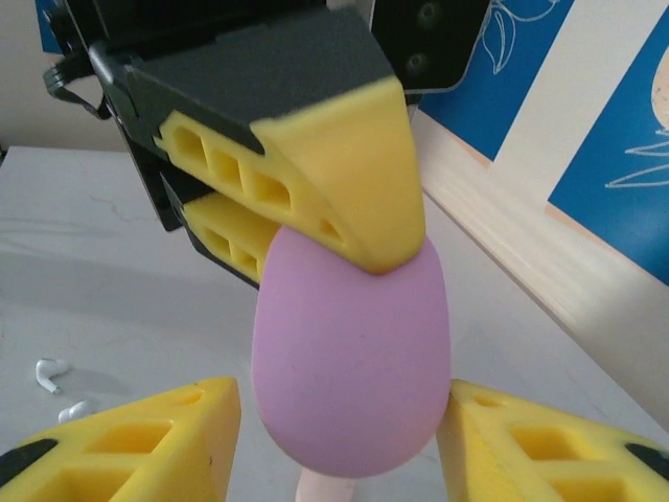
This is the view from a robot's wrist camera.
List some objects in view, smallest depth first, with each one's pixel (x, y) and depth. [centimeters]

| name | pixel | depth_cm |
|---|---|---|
| white wireless earbud | [46, 368] | 33.7 |
| blue art print | [616, 186] | 51.9 |
| blue art print | [516, 37] | 64.0 |

